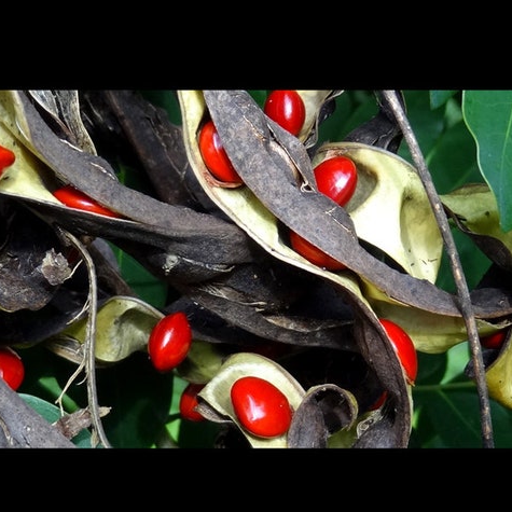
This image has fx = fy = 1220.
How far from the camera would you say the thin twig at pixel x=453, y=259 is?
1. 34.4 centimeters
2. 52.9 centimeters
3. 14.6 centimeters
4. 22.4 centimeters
3
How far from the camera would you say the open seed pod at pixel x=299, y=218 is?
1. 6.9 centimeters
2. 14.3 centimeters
2
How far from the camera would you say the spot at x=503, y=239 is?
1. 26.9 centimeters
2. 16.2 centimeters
2
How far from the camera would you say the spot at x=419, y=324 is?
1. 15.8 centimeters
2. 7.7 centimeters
1
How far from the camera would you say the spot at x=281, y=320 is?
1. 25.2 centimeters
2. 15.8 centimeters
2
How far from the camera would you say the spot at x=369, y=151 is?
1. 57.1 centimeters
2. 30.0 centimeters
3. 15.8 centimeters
3
